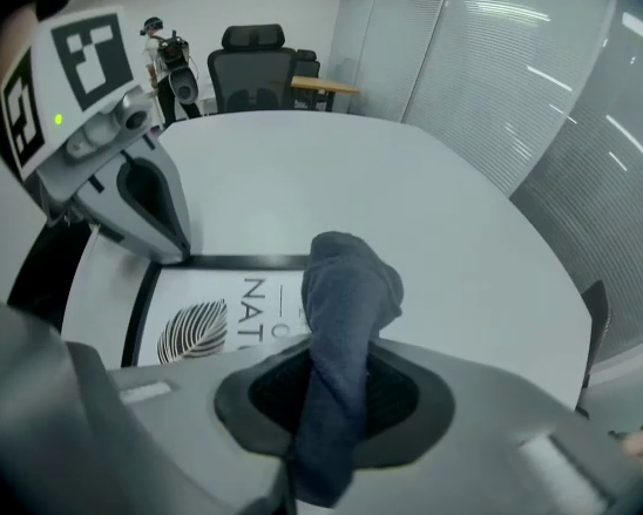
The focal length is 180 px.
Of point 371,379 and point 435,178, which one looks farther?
point 435,178

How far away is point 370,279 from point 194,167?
1.116ft

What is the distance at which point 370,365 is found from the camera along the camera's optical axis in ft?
0.250

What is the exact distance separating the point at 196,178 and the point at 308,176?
0.179m

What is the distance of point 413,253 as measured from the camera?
0.648 feet

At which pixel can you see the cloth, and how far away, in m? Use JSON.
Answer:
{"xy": [349, 292], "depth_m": 0.093}

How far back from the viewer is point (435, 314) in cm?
15.7

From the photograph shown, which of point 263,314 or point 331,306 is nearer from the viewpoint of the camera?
point 331,306

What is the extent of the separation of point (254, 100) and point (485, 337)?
1381mm

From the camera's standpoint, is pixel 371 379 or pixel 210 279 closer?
pixel 371 379

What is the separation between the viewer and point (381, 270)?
106 millimetres

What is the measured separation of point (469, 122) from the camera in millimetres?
714

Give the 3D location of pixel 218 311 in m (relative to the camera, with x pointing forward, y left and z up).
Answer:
(0.140, 0.088, -0.047)

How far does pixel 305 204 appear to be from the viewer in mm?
223

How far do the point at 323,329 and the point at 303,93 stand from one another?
8.770 ft

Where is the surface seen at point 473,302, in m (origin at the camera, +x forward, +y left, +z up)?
(0.168, -0.180, -0.056)

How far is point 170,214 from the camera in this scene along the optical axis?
0.427ft

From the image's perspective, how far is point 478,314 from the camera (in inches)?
6.26
